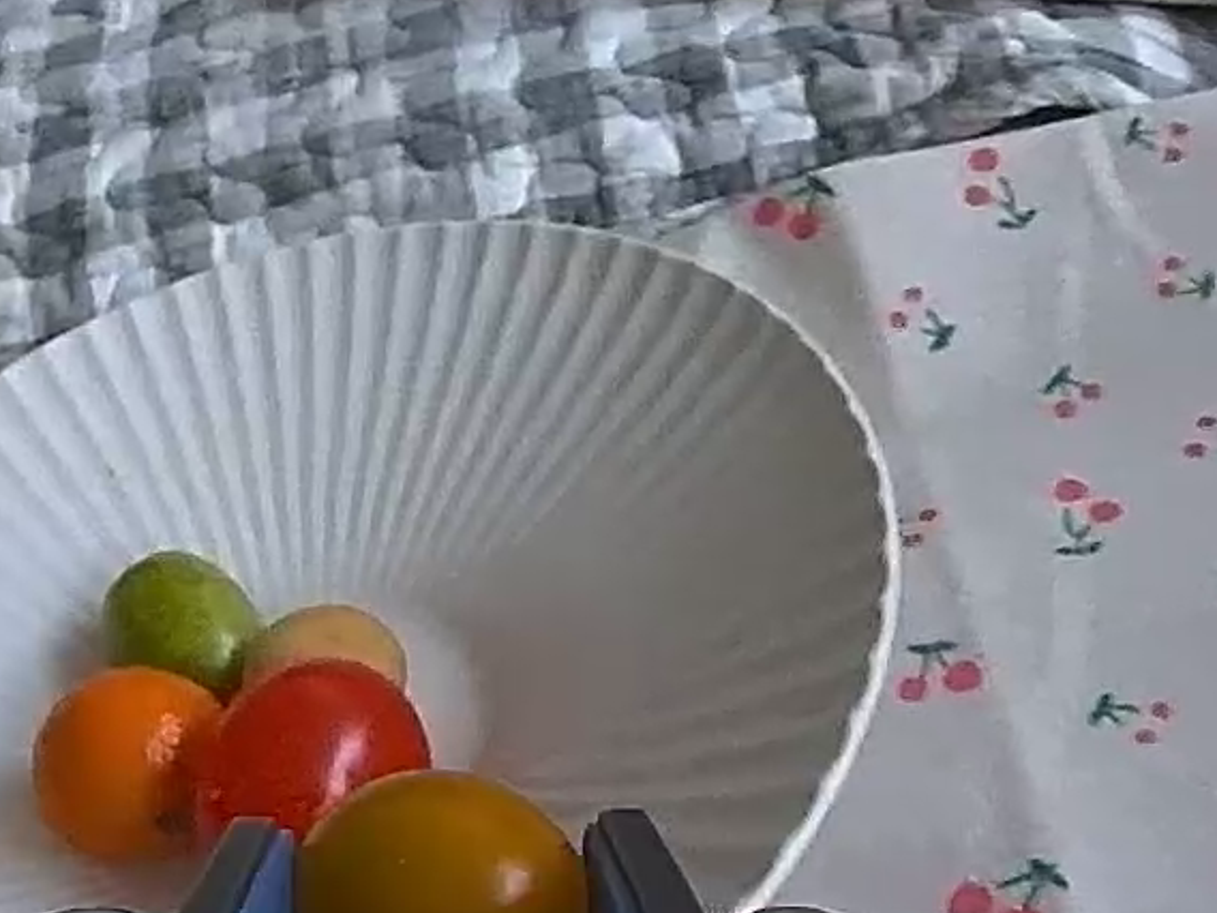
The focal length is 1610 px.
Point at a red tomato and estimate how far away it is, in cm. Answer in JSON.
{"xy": [313, 731], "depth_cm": 24.0}
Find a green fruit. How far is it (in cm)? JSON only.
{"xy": [183, 616], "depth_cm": 28.2}
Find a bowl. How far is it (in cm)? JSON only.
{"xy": [575, 461], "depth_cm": 29.0}
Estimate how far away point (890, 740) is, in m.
0.25
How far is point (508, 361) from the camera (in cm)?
30.8
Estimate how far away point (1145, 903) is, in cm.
21.1
